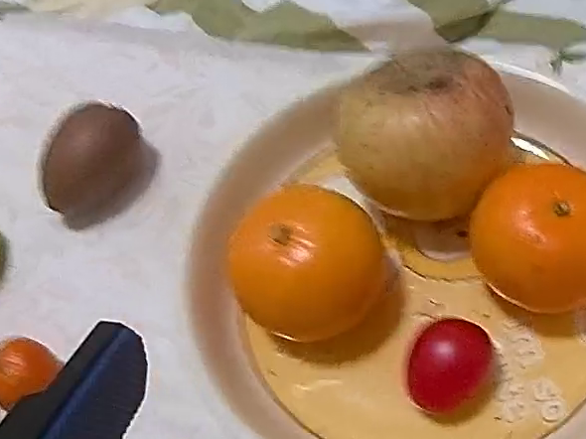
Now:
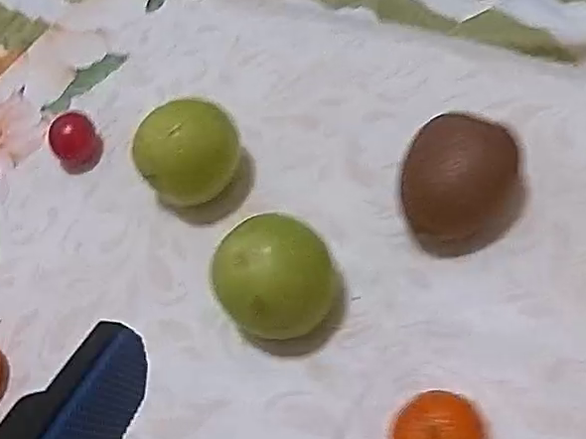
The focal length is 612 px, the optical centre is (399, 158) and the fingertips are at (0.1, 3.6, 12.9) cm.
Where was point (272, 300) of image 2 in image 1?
out of view
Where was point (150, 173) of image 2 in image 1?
out of view
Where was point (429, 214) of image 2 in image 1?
[53, 193]
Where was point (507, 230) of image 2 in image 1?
[129, 205]
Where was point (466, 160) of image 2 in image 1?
[84, 145]
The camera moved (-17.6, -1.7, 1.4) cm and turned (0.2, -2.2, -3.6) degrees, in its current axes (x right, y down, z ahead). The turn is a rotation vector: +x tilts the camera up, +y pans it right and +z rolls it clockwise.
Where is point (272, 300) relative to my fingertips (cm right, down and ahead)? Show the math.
Same point in image 1: out of view, so can't triangulate
Depth ≈ 22.7 cm
Right of the camera ≈ -4.9 cm
Down from the camera ≈ 5.5 cm
Offset = (right, down, depth) - fingertips = (-4.9, 5.5, 22.7) - (0.1, 3.6, 12.9) = (-5.0, 1.9, 9.8) cm
If I closed now, would that point be between the fingertips? no
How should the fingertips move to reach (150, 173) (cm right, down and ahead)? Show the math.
Same point in image 1: out of view, so can't triangulate
Depth ≈ 27.9 cm
Right of the camera ≈ -12.1 cm
Down from the camera ≈ 0.7 cm
Offset = (right, down, depth) - fingertips = (-12.1, 0.7, 27.9) - (0.1, 3.6, 12.9) = (-12.2, -2.9, 15.0) cm
If I closed now, would that point be between the fingertips? no
